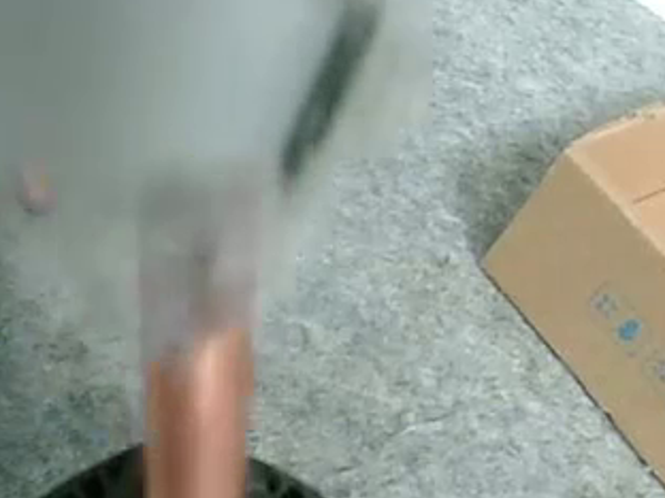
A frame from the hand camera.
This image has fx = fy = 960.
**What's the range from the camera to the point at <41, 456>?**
approximately 205 mm

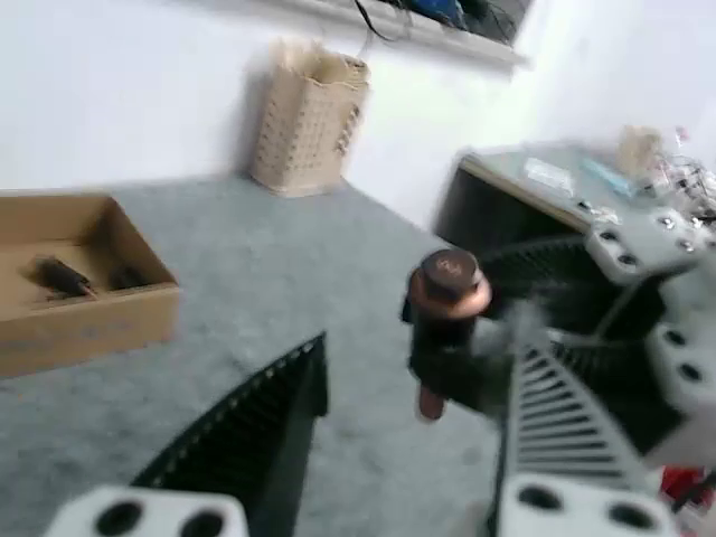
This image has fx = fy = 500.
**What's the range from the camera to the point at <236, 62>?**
approximately 652 mm

